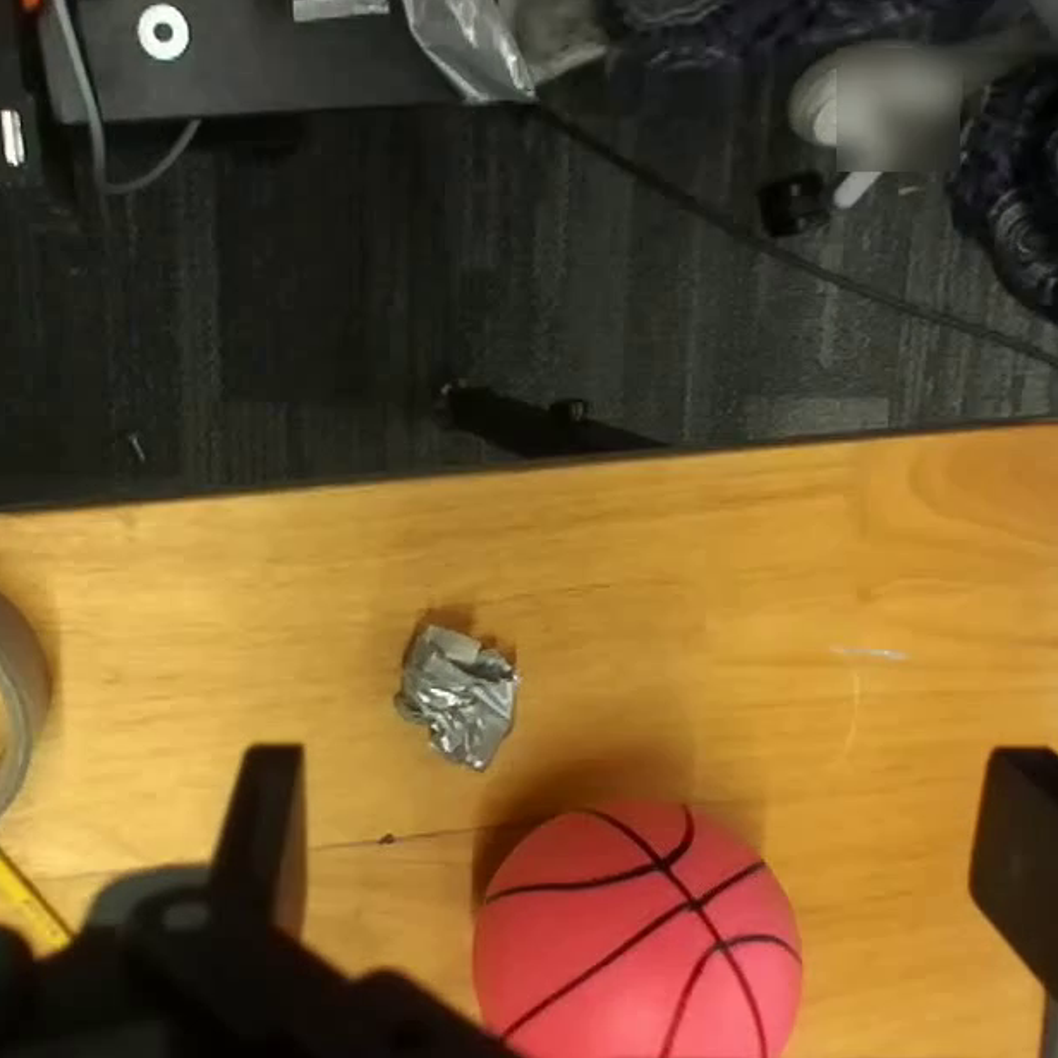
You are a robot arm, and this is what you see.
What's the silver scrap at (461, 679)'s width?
Approximately 4.6 cm.
